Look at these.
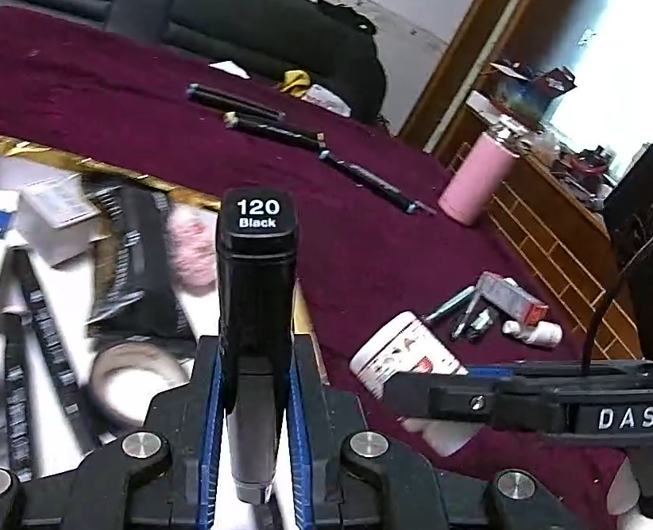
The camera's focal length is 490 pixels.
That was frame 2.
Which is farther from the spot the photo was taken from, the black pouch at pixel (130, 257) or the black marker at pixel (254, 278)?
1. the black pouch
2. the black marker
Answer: 1
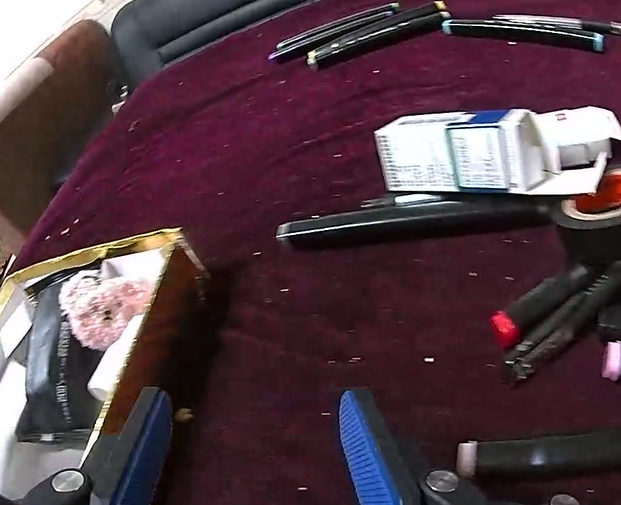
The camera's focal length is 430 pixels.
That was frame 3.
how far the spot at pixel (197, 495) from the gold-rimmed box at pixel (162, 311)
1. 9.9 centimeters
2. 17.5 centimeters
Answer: 1
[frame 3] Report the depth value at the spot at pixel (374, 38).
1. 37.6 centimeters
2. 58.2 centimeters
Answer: 1
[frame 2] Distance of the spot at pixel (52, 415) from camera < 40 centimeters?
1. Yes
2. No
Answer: 1
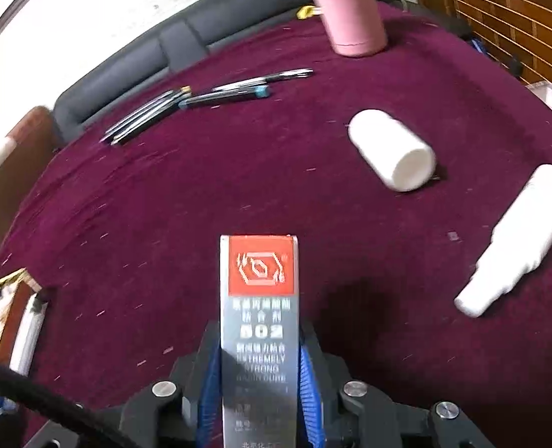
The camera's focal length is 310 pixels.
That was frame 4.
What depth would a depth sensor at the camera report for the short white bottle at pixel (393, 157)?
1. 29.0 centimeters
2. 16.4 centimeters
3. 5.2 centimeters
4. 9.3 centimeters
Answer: 2
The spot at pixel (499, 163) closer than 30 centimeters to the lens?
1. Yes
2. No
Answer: 1
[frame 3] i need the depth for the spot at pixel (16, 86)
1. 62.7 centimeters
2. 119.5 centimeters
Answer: 2
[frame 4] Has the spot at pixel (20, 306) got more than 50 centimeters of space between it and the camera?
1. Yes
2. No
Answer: 2
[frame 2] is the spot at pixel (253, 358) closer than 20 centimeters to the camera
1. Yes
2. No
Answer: 1
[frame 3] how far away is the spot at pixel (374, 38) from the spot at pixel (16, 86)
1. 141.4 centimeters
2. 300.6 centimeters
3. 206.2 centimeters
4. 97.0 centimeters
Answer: 1
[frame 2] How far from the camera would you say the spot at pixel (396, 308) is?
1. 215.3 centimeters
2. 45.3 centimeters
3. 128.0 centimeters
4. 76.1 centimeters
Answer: 2
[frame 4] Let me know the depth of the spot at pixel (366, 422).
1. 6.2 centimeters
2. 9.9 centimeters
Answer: 1
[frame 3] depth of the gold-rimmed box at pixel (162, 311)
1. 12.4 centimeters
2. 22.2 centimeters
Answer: 2
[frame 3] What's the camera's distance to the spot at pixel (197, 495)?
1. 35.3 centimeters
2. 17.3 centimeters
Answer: 2
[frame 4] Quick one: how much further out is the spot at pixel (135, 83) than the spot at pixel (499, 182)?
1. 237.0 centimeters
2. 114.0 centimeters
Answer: 2
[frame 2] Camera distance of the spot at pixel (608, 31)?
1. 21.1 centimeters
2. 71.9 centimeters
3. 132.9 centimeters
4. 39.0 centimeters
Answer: 3
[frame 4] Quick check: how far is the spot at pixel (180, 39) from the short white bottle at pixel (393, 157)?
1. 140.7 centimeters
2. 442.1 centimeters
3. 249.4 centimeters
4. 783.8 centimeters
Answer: 1
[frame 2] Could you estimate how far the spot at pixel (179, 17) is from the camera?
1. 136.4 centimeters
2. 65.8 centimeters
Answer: 1
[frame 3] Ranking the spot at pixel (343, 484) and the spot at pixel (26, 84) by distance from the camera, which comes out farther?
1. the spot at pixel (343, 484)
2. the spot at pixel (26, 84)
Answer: 2
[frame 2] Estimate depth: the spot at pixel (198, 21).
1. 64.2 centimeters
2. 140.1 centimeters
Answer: 2
